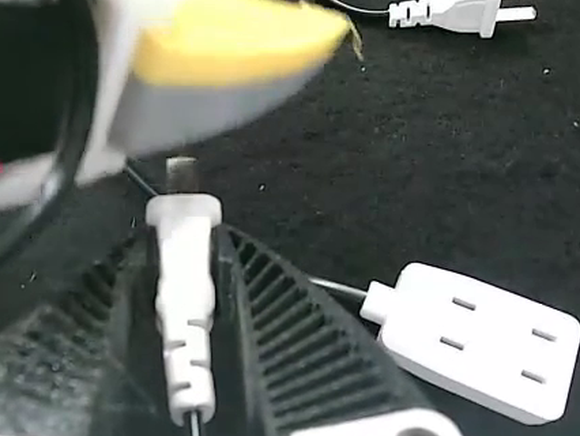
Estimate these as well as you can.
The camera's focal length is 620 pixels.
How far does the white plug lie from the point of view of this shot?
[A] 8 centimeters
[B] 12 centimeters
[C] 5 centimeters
[B] 12 centimeters
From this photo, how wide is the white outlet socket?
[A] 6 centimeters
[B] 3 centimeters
[B] 3 centimeters
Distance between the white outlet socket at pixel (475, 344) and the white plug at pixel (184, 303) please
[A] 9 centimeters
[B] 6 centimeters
[A] 9 centimeters
